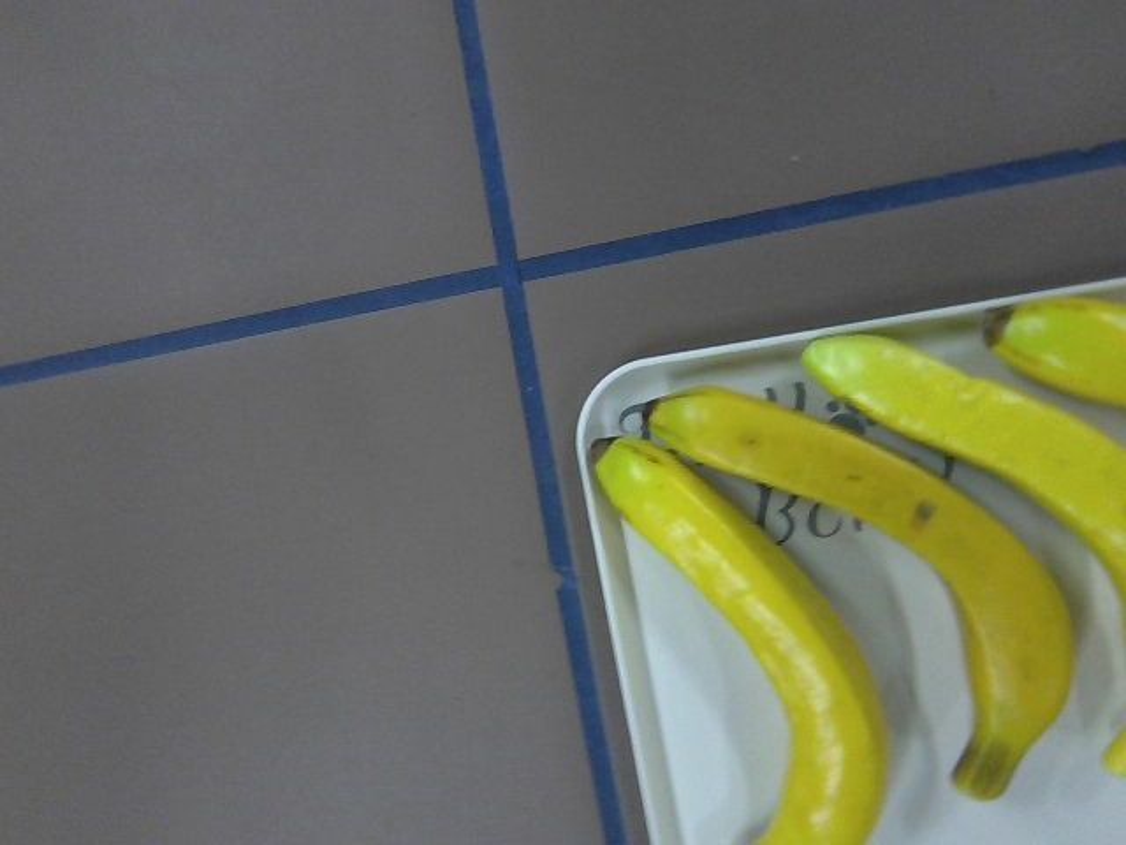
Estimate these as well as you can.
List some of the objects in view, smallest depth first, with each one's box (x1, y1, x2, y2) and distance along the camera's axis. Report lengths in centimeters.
yellow banana: [646, 387, 1073, 799], 29.6 cm
yellow banana: [802, 334, 1126, 776], 29.7 cm
yellow banana: [983, 298, 1126, 407], 29.7 cm
yellow banana: [593, 438, 888, 845], 31.1 cm
white tray: [577, 296, 1126, 845], 34.8 cm

